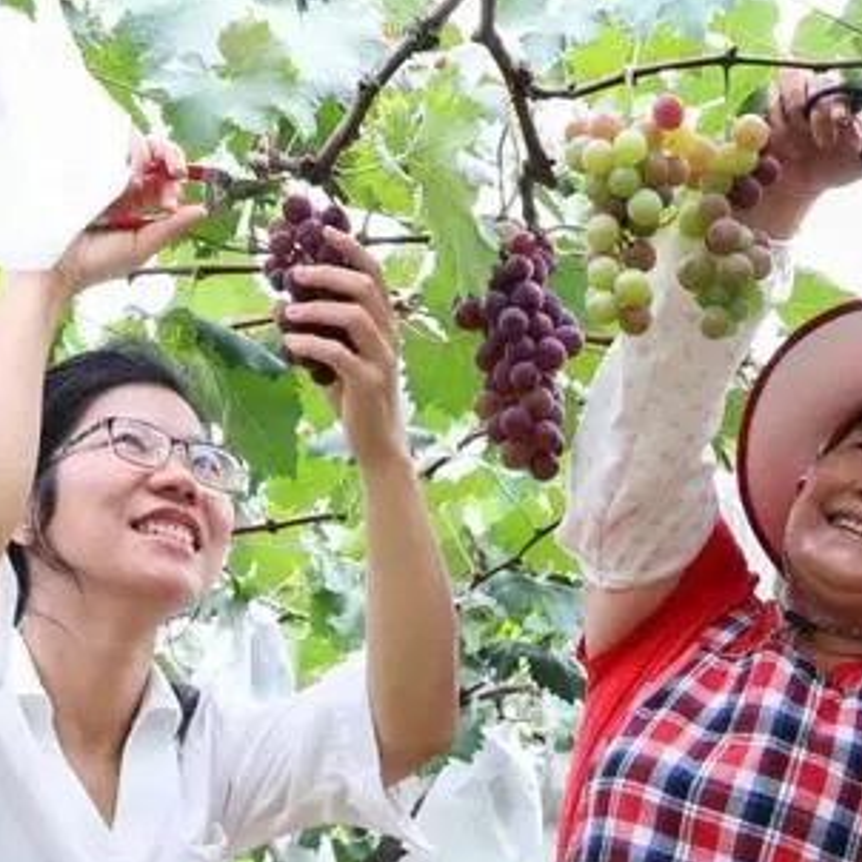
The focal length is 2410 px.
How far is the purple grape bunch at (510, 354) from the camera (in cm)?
184.2
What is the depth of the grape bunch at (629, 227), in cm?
161.3
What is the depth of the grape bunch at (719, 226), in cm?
164.4
